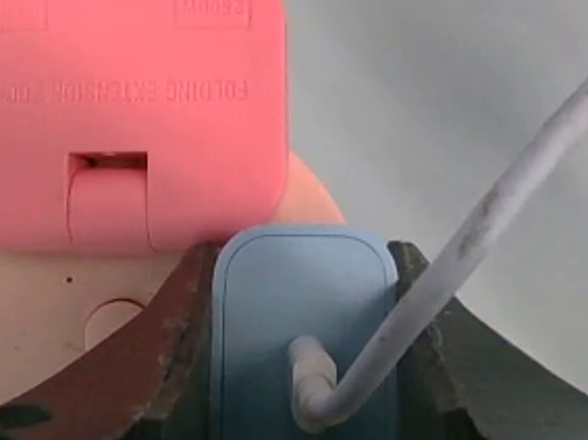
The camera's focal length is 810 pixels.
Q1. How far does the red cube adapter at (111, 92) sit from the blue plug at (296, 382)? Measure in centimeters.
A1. They're about 5.4 cm apart.

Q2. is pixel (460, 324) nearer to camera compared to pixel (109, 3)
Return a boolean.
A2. True

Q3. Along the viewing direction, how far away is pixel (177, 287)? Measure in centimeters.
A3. Its depth is about 12.2 cm.

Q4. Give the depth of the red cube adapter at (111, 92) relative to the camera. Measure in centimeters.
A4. That's 12.7 cm.

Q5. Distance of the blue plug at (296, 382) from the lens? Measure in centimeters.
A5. Roughly 11.0 cm from the viewpoint.

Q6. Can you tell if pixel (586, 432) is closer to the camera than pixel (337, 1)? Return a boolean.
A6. True

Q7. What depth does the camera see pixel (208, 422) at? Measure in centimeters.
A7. Somewhere near 11.8 cm.

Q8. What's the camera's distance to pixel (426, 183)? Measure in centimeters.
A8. It's 32.6 cm away.

